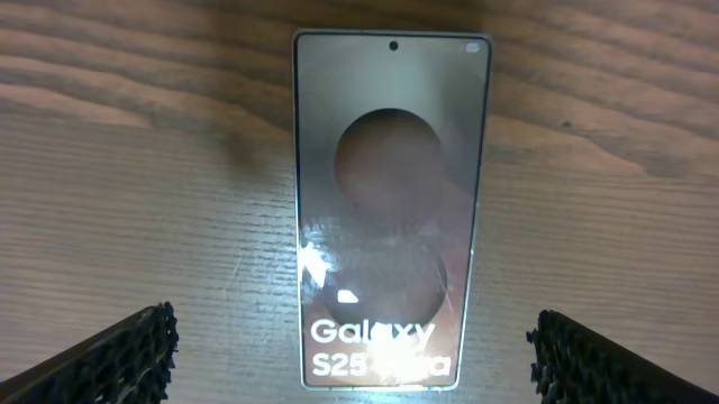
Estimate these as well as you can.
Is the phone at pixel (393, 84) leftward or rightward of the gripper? Right
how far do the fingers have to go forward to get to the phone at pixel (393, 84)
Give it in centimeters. About 7.7 centimetres
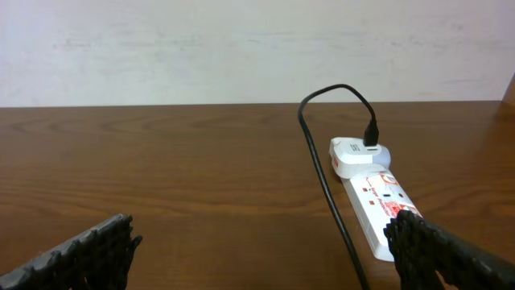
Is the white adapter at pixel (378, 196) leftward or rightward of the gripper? Right
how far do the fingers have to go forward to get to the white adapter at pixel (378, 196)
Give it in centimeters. About 18.2 centimetres
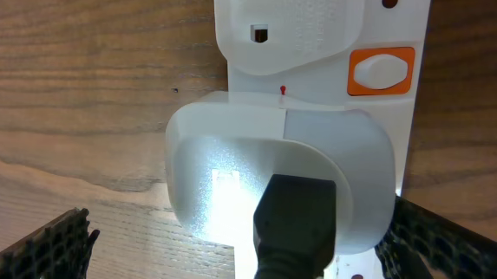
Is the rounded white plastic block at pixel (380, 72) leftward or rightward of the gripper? Right
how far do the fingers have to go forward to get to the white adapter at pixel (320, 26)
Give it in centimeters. About 2.3 centimetres
